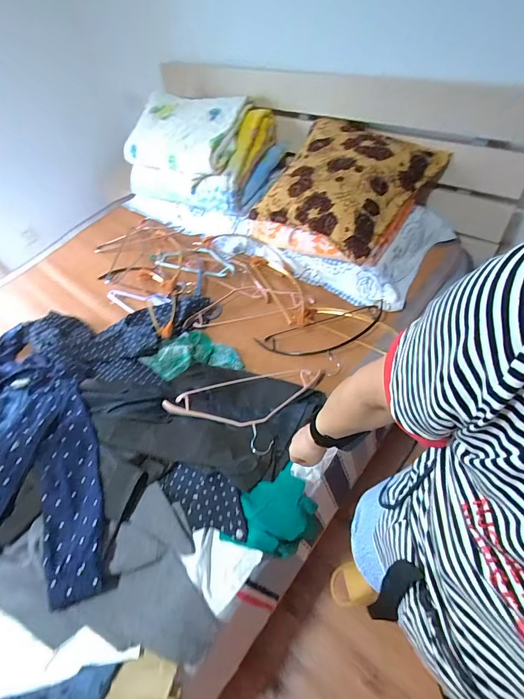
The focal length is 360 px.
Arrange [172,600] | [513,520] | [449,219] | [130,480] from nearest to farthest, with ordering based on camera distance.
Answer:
[513,520], [172,600], [130,480], [449,219]

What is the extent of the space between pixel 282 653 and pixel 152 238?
145.6 centimetres

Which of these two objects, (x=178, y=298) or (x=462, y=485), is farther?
(x=178, y=298)

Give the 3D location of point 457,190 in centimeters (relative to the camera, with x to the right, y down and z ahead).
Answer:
(61.5, -50.0, 111.8)

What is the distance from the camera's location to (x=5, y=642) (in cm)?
67.8

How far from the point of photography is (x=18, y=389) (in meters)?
1.005

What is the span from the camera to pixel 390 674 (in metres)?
0.951

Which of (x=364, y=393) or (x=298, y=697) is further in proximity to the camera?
(x=298, y=697)

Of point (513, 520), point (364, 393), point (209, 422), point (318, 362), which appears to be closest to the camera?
point (513, 520)

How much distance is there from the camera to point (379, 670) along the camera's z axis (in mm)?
962

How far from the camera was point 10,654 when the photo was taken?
2.202 ft

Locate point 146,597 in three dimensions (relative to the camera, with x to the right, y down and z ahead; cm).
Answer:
(-23.1, 49.5, 71.3)

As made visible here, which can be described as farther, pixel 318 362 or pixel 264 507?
pixel 318 362

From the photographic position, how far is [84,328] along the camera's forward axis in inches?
46.71

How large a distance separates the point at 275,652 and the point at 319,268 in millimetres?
1162

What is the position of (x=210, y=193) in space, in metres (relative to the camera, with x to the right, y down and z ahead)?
(-0.184, -0.557, 1.275)

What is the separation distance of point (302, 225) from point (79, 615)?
1.131m

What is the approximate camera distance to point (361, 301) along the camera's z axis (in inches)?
43.68

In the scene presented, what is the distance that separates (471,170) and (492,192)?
93 millimetres

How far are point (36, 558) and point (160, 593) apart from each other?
0.889ft

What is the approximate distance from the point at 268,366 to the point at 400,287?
0.483 m

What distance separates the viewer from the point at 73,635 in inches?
26.61

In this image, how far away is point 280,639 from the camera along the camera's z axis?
1030mm
